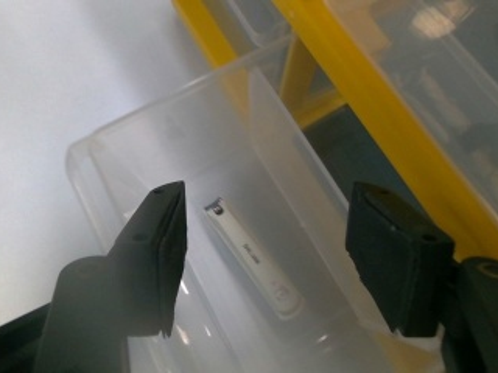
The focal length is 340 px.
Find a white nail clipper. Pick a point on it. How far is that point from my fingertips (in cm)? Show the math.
Where the fingertips would meet: at (264, 205), depth ~ 11.2 cm
White nail clipper: at (271, 280), depth ~ 16.7 cm
Forward = object depth - fingertip depth = 16.7 - 11.2 = 5.5 cm
Right of the fingertips ~ 0.8 cm
Down from the fingertips ~ 4.0 cm
Distance = sqrt(forward**2 + right**2 + down**2) = sqrt(5.5**2 + 0.8**2 + 4.0**2) = 6.8 cm
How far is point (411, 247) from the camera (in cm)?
7.1
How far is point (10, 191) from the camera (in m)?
0.219
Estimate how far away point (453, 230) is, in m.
0.098
